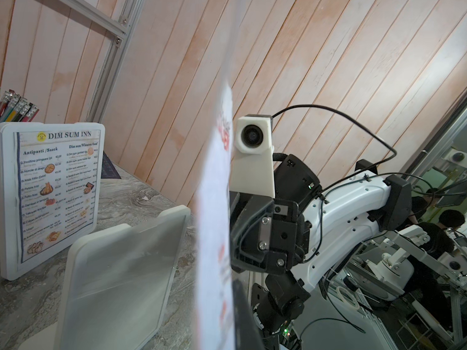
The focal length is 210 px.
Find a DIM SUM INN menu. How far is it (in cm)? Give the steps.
Location: (57, 187)
Edges: (26, 273), (41, 123)
Apparent size = sqrt((41 - 26)**2 + (273 - 123)**2) = 151 px
True size ~ 22.0 cm
Depth = focal length * true size / apparent size = 210 * 22.0 / 151 = 30.6 cm
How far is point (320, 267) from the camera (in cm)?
40.5
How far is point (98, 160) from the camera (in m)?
0.409
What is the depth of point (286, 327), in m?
0.487
